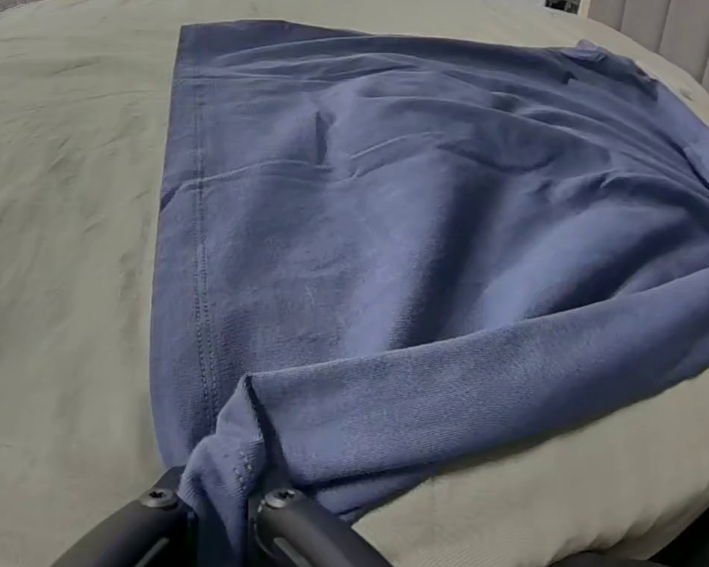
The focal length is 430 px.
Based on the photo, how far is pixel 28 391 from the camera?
101mm

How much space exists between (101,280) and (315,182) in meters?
0.098

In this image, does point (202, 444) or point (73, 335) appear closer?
point (202, 444)

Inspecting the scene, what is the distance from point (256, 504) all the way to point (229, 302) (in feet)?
0.221

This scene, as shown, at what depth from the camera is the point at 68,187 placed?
0.561 ft

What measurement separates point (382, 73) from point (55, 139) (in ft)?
0.746

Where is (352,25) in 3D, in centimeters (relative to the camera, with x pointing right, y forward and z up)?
(1.6, 44.2, 29.4)

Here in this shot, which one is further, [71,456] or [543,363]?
[543,363]

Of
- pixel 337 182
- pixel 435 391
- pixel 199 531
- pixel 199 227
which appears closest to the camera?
pixel 199 531

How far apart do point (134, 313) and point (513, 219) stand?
0.161m

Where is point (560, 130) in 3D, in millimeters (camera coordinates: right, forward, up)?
(134, 246, 92)

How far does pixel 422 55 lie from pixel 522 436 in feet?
1.097

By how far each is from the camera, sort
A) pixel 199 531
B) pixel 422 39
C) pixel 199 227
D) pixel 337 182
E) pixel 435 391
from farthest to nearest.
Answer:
1. pixel 422 39
2. pixel 337 182
3. pixel 199 227
4. pixel 435 391
5. pixel 199 531

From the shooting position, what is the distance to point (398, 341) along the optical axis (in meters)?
0.127

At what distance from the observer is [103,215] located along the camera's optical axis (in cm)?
16.0

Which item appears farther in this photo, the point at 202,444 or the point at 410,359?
the point at 410,359

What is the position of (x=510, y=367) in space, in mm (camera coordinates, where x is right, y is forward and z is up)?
(46, 121, -24)

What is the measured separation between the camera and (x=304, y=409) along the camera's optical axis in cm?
10.6

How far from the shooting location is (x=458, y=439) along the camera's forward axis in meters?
0.112

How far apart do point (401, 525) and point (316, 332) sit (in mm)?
61

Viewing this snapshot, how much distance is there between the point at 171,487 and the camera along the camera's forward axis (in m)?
0.083

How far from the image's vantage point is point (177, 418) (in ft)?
0.343

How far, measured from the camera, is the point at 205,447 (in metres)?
0.093
